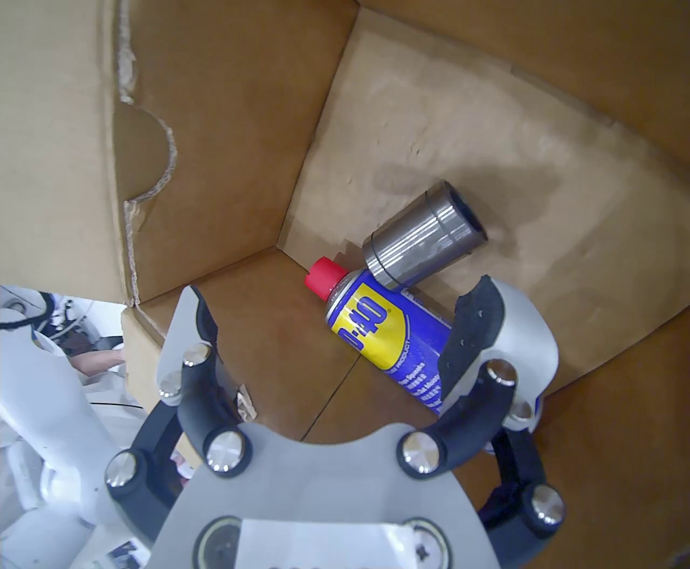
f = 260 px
quick q: the spot at (602, 392) farther from cam than the spot at (285, 13)?
Answer: Yes
Where along the depth axis is the spot at (268, 89), counting from the camera (cm)? Digits only.
Answer: 15.8
What's the as-the-crow-flies distance from the spot at (602, 392) to the box located at (227, 108) (cm)? Digits only.
Answer: 30.9
Which one is closer up, the spot at (275, 127) or the box located at (227, 108)?
Answer: box located at (227, 108)
Camera distance of the spot at (233, 47) (cm)? Digits only.
Answer: 12.4
How far do you reckon the spot at (275, 127) is from the spot at (285, 13) (cm)? Digits only.
Answer: 6.6
is the spot at (129, 113) further away than 5.5 cm from cam
Answer: Yes
Depth estimate for the spot at (233, 38), please. (in cm) Digits only.
Answer: 12.1
